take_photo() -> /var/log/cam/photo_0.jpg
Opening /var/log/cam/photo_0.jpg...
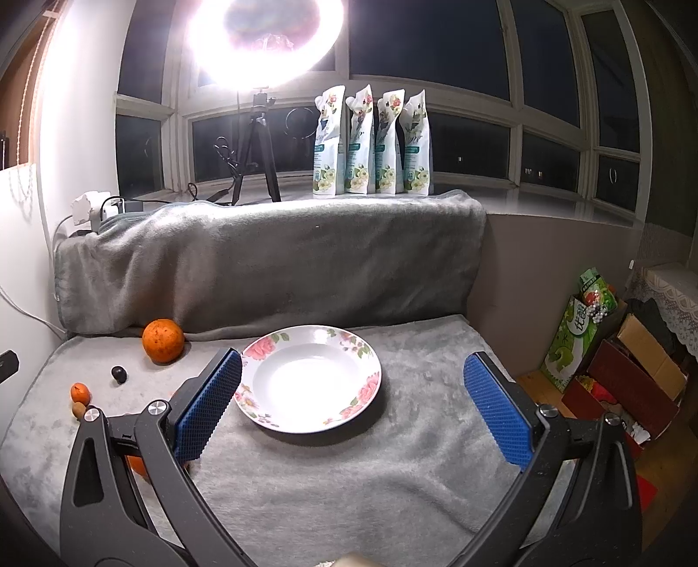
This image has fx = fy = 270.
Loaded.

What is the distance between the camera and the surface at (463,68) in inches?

35.5 in

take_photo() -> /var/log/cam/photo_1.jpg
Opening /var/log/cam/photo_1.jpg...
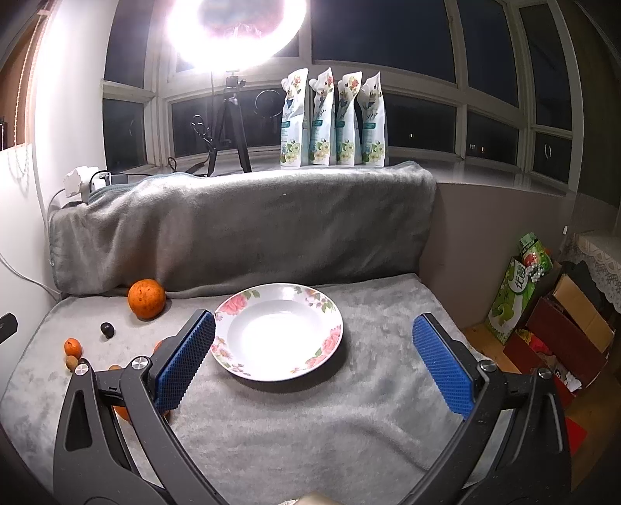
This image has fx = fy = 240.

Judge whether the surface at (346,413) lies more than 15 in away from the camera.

nope

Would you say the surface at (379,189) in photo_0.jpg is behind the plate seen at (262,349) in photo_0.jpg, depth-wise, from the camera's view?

yep

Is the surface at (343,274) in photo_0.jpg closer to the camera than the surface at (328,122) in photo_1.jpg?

yep

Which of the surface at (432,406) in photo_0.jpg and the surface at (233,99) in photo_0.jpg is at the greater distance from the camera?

the surface at (233,99) in photo_0.jpg

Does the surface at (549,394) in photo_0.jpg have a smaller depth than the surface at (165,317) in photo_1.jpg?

nope

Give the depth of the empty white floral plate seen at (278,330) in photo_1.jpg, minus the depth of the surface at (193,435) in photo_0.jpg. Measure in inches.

10.1 in

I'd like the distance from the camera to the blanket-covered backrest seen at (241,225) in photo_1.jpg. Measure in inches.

14.1 in

